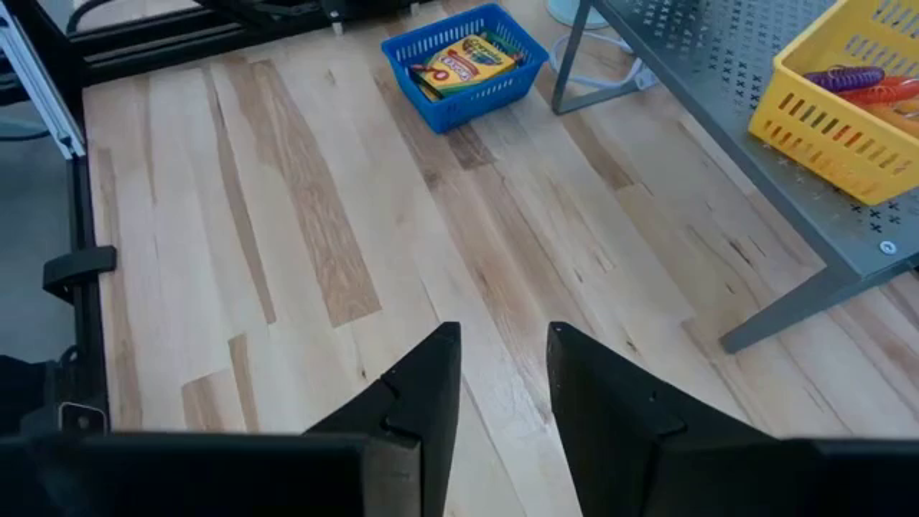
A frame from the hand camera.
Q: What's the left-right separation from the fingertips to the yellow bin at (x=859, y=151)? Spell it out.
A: right: twenty-two centimetres
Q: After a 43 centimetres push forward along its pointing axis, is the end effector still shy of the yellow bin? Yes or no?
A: no
